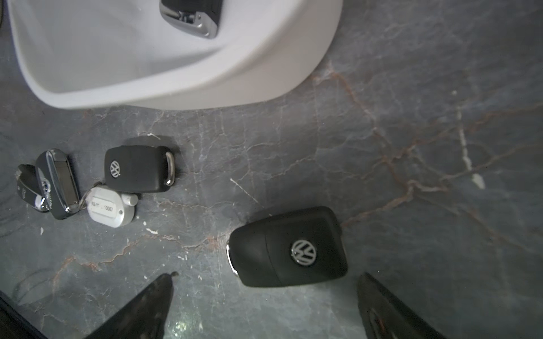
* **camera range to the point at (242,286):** 12.8 cm
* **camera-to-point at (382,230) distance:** 9.4 cm
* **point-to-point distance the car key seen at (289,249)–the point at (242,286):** 5.5 cm
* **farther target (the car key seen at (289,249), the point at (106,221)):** the point at (106,221)
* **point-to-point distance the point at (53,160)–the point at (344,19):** 27.8 cm
